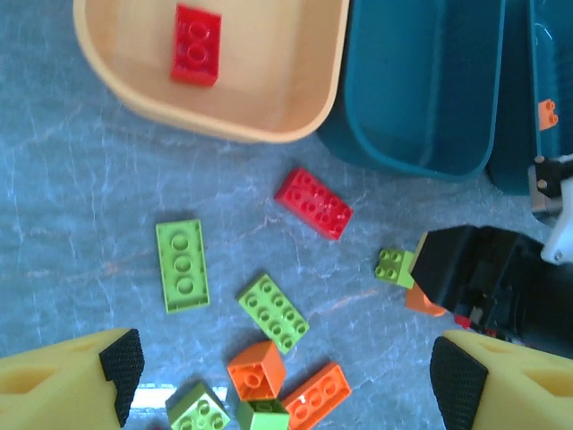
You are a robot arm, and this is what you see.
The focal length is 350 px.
Operator: Suppose a straight sweep across the picture passes the red lego at (301, 194) and then the lime green square brick at (392, 268). Does it end on the left or right side?
Robot: right
Operator: Sweeping your gaze from the left side of the picture, which of the lime green lego at (263, 300) or the lime green square brick at (392, 268) would you notice earlier?
Robot: the lime green lego
Operator: Rotating the picture 90 degrees counterclockwise, which would sit farther left, the lime green square brick at (392, 268) or the red lego at (301, 194)?
Robot: the red lego
